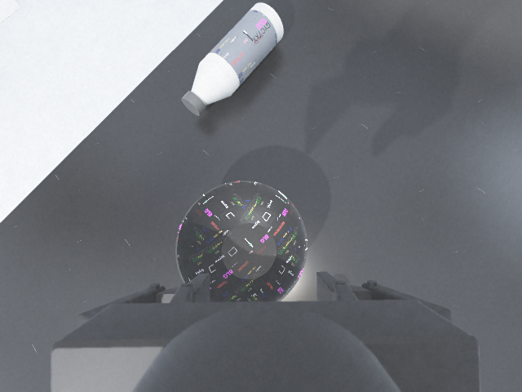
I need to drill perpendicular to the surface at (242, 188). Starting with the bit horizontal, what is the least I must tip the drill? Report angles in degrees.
9 deg

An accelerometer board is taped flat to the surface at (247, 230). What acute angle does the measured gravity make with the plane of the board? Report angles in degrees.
90 deg

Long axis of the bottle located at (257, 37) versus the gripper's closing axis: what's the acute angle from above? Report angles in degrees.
52 deg

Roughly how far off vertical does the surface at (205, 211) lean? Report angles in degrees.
18 deg

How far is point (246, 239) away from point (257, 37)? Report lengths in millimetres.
262 mm

